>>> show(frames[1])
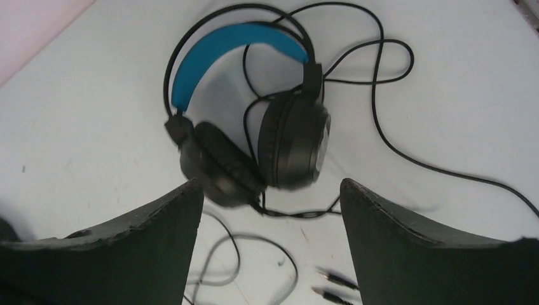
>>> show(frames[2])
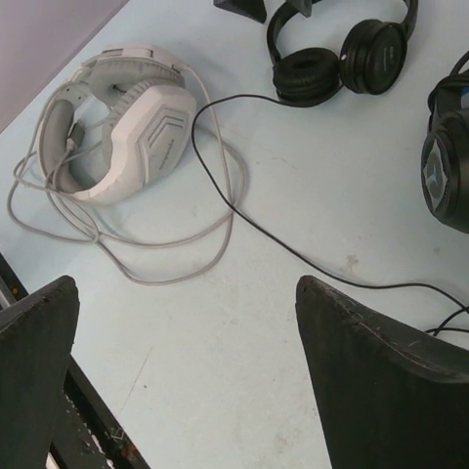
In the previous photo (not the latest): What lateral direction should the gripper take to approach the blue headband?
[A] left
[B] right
[A] left
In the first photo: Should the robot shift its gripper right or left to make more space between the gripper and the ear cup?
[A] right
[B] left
[A] right
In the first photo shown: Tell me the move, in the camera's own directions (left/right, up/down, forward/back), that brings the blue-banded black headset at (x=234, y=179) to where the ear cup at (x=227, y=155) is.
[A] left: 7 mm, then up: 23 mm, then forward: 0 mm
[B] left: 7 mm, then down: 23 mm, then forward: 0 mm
[A] left: 7 mm, then up: 23 mm, then forward: 0 mm
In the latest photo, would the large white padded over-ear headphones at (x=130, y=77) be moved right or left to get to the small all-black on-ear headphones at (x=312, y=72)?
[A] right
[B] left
[A] right
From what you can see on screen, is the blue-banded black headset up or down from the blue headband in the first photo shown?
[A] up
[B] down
[B] down
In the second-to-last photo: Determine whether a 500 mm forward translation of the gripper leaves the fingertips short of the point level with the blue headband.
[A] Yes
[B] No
[B] No
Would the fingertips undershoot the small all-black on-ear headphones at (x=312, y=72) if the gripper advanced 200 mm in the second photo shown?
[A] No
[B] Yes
[B] Yes
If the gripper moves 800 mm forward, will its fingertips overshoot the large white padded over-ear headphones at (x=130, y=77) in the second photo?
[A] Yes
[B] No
[A] Yes
